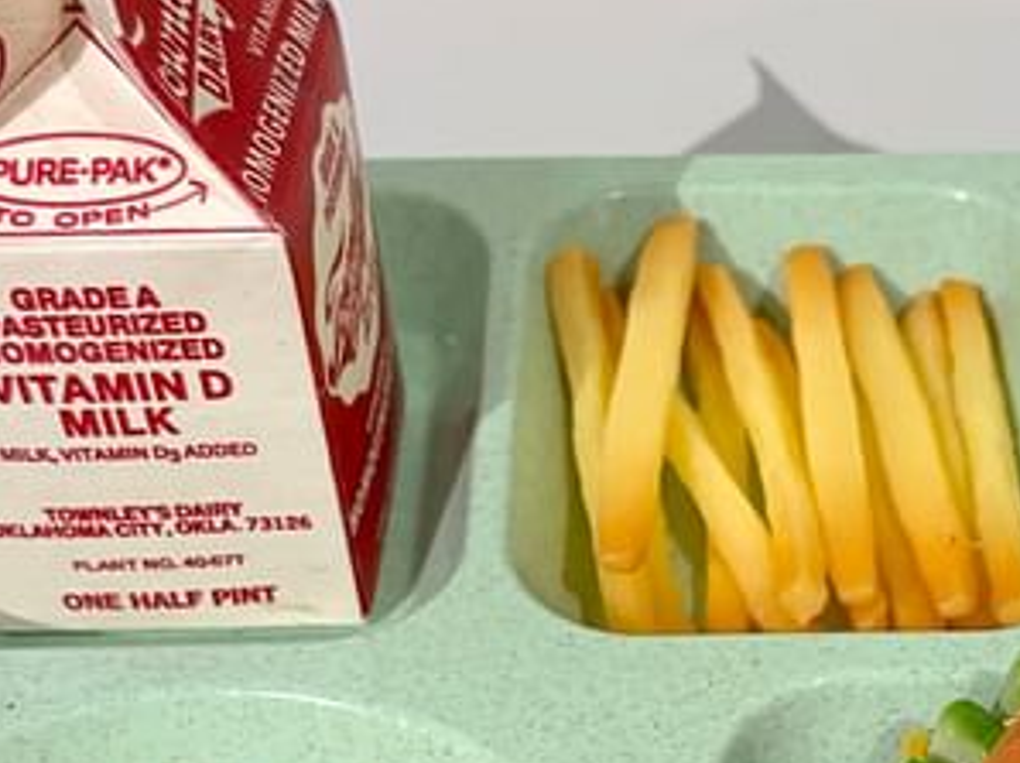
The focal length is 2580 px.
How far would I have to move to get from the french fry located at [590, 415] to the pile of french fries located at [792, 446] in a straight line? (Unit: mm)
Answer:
They're about 35 mm apart.
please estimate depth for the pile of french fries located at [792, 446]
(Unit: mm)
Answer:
441 mm or so.
